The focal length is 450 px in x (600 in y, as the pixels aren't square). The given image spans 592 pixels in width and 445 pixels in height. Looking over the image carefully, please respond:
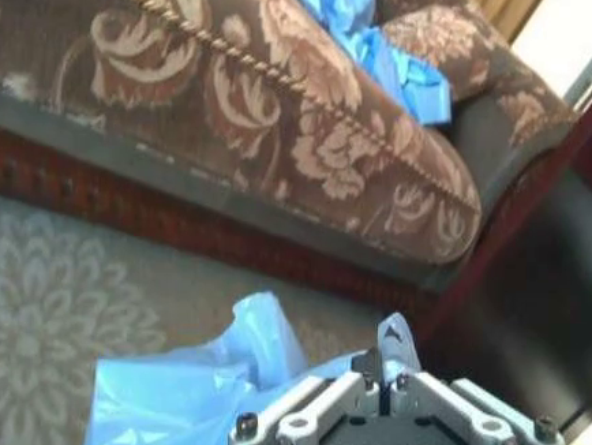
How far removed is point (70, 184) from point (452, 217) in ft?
2.68

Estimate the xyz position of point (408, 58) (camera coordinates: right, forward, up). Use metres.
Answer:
(0.304, 1.163, 0.333)

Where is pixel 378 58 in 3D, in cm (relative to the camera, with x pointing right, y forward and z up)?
(20.4, 106.9, 30.3)

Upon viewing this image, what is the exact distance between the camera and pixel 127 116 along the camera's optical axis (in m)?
0.67

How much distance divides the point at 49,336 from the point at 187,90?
1.230 ft

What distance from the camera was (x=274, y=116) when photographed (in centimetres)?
75.7

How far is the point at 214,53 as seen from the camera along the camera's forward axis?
26.65 inches

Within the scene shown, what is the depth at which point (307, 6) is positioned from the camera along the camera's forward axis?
1.09m

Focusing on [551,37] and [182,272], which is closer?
[182,272]

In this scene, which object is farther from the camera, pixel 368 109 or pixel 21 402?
pixel 368 109

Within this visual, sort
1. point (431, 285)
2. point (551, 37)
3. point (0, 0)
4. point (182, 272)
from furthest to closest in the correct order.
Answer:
point (551, 37) > point (431, 285) > point (182, 272) > point (0, 0)

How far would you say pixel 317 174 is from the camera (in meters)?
0.84

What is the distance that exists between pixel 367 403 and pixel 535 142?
1.21 meters

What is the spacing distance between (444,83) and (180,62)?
0.71m

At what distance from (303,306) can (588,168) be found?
769 mm

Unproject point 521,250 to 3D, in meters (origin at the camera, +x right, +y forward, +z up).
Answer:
(0.336, 0.622, -0.031)

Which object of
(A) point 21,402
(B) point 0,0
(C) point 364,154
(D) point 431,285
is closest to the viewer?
(B) point 0,0

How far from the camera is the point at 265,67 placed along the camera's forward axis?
72.2cm

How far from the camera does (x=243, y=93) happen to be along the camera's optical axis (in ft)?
2.36

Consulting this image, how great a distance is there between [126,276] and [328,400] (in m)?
0.85

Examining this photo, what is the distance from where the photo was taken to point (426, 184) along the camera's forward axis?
0.99 metres

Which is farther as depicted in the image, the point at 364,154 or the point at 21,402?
the point at 364,154

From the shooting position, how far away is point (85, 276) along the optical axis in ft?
2.85
